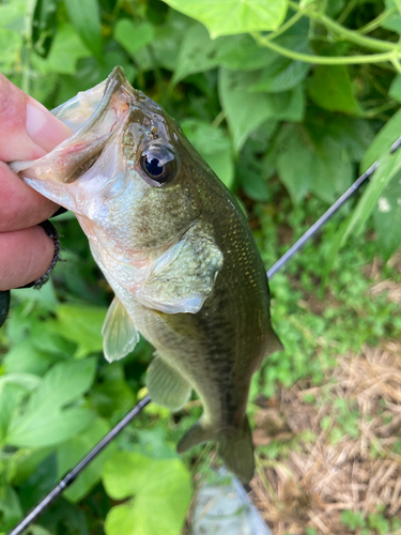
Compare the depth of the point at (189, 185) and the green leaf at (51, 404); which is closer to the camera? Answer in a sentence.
From the camera's viewpoint, the closer of the point at (189, 185) and the green leaf at (51, 404) is the point at (189, 185).
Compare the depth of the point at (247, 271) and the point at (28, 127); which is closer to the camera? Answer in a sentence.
From the camera's viewpoint, the closer of the point at (247, 271) and the point at (28, 127) is the point at (28, 127).
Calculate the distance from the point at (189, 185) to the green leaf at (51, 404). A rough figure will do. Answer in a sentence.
The Euclidean distance from the point at (189, 185) to the green leaf at (51, 404) measures 20 cm.
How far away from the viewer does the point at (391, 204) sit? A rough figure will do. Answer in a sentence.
In this image, the depth of the point at (391, 204) is roughly 25 cm.
